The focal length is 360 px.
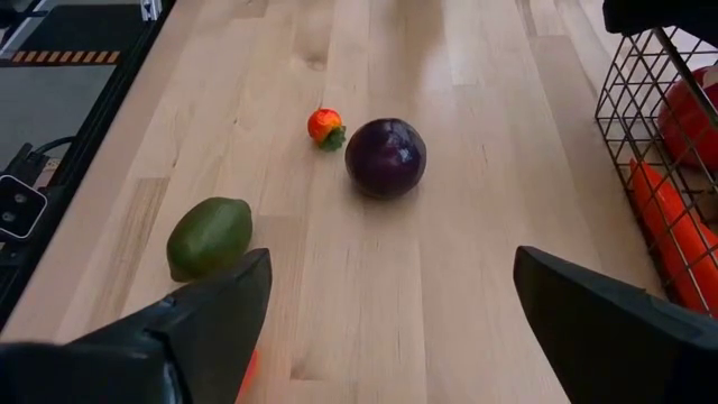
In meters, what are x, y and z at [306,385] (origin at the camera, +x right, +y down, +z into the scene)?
(-0.035, 0.125, 0.252)

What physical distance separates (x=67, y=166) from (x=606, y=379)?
44.7cm

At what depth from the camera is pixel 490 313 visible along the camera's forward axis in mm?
268

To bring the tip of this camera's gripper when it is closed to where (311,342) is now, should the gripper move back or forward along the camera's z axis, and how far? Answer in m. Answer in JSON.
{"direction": "forward", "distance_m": 0.157}

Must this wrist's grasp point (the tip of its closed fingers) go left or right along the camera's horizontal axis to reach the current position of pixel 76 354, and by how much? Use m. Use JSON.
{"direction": "left", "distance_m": 0.041}

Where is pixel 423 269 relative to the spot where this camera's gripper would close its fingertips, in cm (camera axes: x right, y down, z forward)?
(4.1, 3.4, 17.9)

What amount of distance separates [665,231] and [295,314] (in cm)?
28.2

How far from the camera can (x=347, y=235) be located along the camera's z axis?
0.307 metres

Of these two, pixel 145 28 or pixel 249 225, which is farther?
pixel 145 28

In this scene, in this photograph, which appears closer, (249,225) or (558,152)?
(249,225)

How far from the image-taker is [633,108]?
35.5 centimetres

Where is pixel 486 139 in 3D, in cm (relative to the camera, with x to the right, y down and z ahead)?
(12.2, -6.1, 34.9)

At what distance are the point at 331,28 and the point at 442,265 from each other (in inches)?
12.91

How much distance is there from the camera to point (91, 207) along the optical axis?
13.37 inches

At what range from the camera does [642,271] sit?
10.86 inches

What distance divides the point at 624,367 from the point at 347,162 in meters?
0.254

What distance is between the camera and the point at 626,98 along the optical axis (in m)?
0.363

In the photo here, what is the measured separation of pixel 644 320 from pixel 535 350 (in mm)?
217

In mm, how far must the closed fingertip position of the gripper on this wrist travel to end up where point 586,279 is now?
49

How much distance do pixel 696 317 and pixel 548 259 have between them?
0.032 meters

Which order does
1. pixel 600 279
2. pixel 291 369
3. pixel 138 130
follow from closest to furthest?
pixel 600 279
pixel 291 369
pixel 138 130

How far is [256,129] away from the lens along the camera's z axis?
0.375m

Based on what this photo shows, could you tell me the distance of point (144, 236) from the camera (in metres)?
0.319

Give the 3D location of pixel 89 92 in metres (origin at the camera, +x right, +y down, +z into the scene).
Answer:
(-0.310, -0.128, 0.418)

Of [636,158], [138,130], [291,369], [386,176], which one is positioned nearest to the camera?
[291,369]

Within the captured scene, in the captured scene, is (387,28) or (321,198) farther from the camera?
(387,28)

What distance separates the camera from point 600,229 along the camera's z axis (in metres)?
0.295
